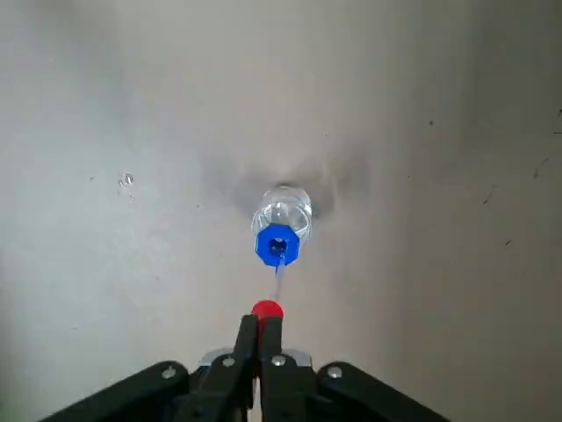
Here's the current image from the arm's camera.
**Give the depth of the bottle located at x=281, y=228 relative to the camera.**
10.6 inches

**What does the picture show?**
A black gripper holds a red-bulbed dropper at the mouth of a small clear bottle with a blue top.

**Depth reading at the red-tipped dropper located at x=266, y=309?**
6.0 inches

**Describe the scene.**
A black gripper reaches in from the bottom of the view, holding a dropper with a red bulb. The dropper's clear tip is at the opening of a small clear container with a blue top. They are over a plain greyish surface with a few dark specks and marks.

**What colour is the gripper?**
Black

